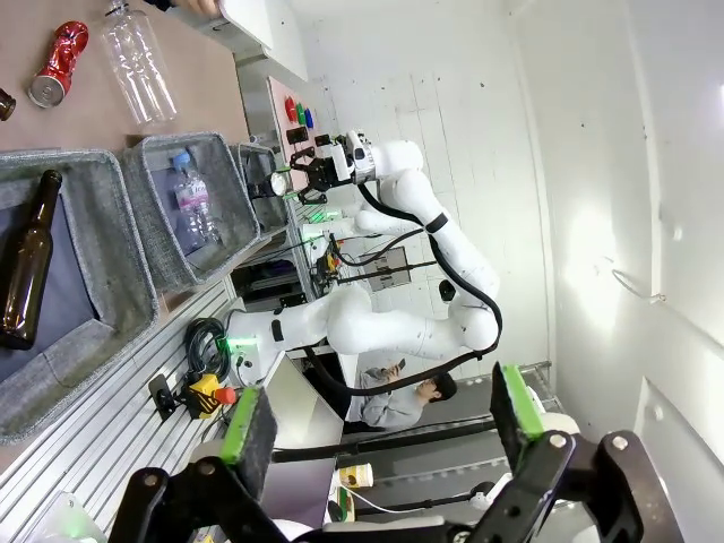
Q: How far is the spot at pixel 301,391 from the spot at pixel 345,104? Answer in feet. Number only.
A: 9.3
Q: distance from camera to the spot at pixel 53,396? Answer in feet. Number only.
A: 1.0
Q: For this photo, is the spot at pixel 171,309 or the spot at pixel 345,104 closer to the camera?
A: spot at pixel 171,309
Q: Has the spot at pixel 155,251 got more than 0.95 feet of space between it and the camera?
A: Yes
